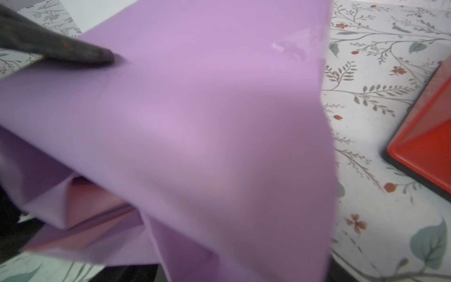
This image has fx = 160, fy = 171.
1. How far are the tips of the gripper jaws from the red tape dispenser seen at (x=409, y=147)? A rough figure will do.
Around 13 centimetres.
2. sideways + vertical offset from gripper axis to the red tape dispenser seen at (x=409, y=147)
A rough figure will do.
Right 12 centimetres and up 4 centimetres.
